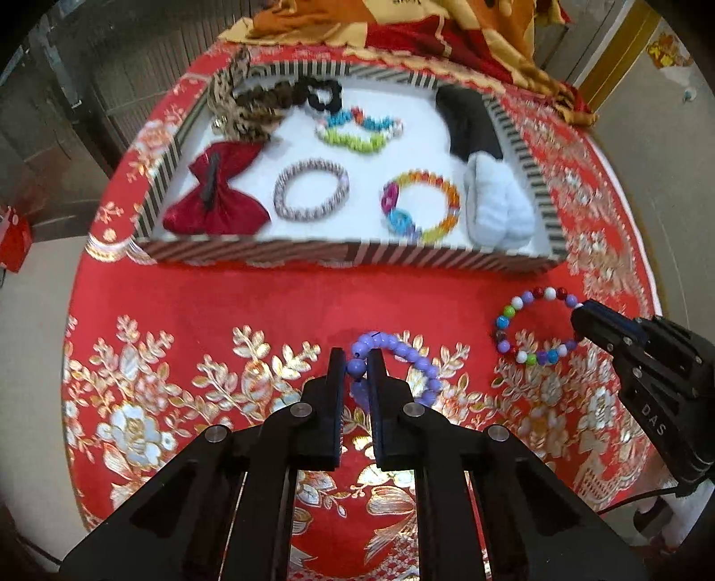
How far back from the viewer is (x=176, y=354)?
15.5 centimetres

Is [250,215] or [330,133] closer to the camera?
[250,215]

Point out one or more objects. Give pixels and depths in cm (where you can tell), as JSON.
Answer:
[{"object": "red bow", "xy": [214, 192], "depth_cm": 17.2}, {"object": "striped tray", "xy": [349, 254], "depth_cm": 16.9}, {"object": "white fluffy scrunchie", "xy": [496, 204], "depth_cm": 18.1}, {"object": "purple bead bracelet", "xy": [401, 354]}]

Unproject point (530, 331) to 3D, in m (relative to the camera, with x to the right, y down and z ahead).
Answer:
(0.145, 0.033, 0.192)

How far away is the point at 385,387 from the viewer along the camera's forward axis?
0.309 feet

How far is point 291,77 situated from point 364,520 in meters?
0.407

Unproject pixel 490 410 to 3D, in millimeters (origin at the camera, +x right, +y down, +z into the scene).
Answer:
(99, 86, 169)

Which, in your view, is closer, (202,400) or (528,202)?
(202,400)

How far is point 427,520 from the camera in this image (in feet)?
0.144

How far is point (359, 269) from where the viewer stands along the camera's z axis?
0.188 metres

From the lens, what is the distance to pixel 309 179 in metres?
0.204

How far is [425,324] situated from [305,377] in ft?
0.282

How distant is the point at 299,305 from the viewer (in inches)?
6.91

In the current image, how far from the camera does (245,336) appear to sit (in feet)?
0.541

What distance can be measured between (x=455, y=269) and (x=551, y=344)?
0.113 meters

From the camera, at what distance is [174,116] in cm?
21.4

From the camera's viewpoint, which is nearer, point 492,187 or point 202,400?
point 202,400

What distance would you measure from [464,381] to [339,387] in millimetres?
118
